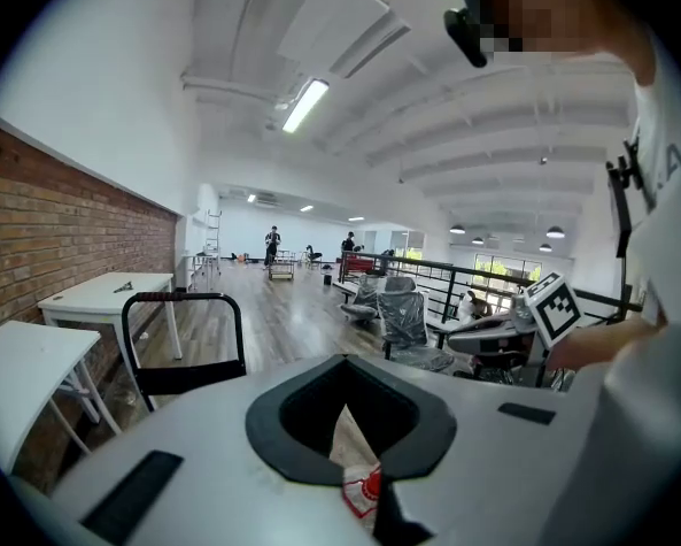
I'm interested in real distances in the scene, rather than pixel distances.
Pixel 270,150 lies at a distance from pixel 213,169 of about 1.22 m.
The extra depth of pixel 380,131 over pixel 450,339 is 2.51 m.
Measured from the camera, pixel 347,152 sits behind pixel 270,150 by 0.68 m.
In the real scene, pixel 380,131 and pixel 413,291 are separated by 3.07 m, point to point.
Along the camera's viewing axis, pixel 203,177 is 2.48 m out.
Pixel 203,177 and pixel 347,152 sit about 3.17 m from each other.
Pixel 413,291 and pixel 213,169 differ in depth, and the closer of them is pixel 413,291.
